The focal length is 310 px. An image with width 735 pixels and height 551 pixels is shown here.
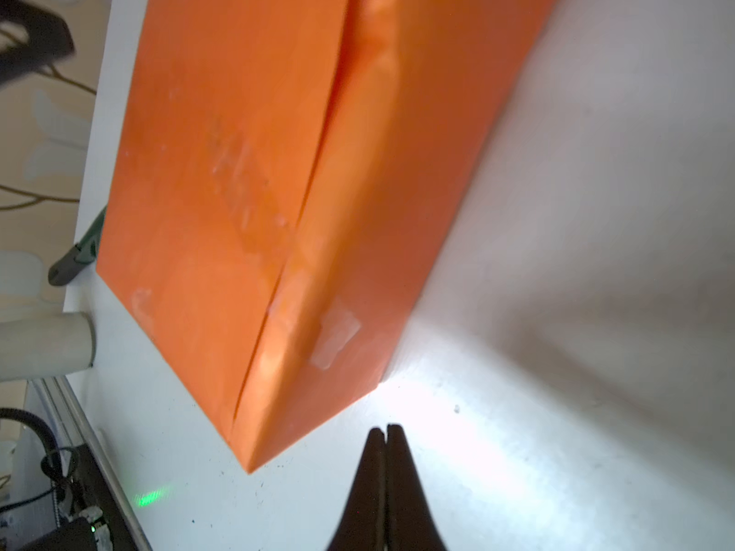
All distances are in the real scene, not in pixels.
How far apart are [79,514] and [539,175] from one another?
51.4 cm

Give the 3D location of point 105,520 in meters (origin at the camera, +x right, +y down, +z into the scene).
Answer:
(-0.257, 0.225, 0.324)

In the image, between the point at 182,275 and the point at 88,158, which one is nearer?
the point at 182,275

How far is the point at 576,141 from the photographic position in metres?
0.11

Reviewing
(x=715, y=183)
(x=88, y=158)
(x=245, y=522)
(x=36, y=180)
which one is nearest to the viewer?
(x=715, y=183)

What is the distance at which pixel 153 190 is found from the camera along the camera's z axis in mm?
129

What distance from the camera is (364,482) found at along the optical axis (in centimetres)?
7.1

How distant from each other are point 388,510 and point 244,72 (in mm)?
116

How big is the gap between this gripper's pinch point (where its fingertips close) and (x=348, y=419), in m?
0.08

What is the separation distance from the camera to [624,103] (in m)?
0.10

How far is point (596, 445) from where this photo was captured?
10.8 centimetres

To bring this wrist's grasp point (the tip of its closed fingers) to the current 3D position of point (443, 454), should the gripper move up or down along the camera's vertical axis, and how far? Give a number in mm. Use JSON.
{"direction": "down", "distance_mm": 28}

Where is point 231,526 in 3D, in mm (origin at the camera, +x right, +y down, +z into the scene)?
(-99, 171, 234)

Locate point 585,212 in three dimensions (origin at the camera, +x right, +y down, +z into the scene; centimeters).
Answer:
(8.0, -2.2, 10.8)

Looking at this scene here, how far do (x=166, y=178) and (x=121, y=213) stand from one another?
0.134ft

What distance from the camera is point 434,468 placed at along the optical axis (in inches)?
5.66

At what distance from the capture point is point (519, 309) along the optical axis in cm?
12.1

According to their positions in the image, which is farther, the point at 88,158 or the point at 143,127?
the point at 88,158

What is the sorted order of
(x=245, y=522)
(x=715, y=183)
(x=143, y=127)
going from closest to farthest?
(x=715, y=183), (x=143, y=127), (x=245, y=522)

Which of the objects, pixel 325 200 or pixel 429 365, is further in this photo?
pixel 429 365

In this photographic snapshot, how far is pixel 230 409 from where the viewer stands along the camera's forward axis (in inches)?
4.00

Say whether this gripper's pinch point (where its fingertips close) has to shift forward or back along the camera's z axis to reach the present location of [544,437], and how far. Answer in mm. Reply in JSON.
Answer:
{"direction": "forward", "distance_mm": 23}

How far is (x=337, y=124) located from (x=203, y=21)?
75 mm

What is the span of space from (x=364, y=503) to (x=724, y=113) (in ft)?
0.47

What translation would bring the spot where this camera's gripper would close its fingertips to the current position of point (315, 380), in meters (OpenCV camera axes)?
(-0.022, -0.015, 0.012)

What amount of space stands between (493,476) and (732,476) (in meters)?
0.07

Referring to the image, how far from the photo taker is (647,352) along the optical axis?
0.10 metres
